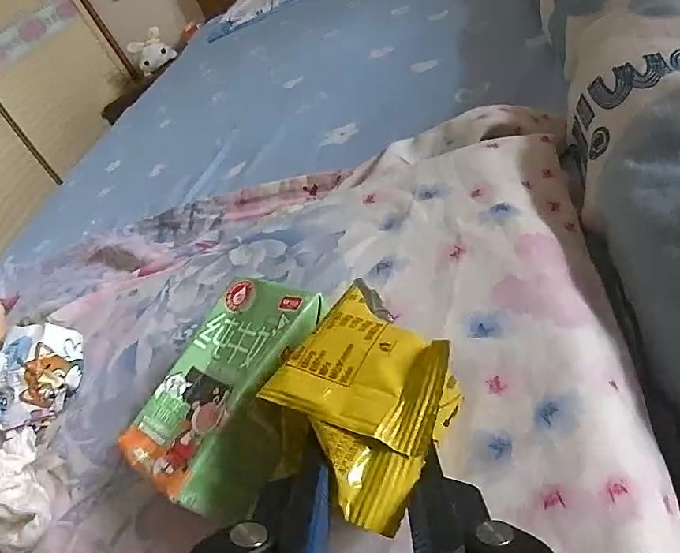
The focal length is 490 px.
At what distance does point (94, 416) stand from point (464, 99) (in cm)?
43.5

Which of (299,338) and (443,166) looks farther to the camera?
(443,166)

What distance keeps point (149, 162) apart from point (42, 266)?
0.281m

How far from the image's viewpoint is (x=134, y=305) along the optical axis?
0.286 m

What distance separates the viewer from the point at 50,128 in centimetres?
175.2

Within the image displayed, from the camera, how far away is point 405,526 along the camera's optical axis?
0.401 feet

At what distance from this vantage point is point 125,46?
2122 millimetres

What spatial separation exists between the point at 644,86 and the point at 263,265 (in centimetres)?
20.3

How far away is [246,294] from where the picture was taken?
18.2cm

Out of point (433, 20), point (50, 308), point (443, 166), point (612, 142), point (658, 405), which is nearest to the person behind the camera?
point (658, 405)

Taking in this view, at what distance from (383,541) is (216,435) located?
2.33 inches

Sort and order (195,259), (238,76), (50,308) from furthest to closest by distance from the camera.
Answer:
(238,76) > (50,308) > (195,259)

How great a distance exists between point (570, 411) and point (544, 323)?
0.113 feet

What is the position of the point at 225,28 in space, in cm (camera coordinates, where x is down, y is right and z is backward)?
(-89.4, -41.5, -154.8)

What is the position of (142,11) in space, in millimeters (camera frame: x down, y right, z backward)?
(-1311, -972, -1988)

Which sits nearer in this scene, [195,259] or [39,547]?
[39,547]

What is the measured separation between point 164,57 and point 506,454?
2.194m

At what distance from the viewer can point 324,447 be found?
102 mm

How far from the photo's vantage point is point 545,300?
0.157m

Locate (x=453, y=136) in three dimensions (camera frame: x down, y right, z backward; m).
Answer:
(-0.098, 0.078, -0.321)

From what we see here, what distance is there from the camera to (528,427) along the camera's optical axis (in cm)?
12.7

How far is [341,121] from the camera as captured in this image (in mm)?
545

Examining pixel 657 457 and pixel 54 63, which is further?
pixel 54 63
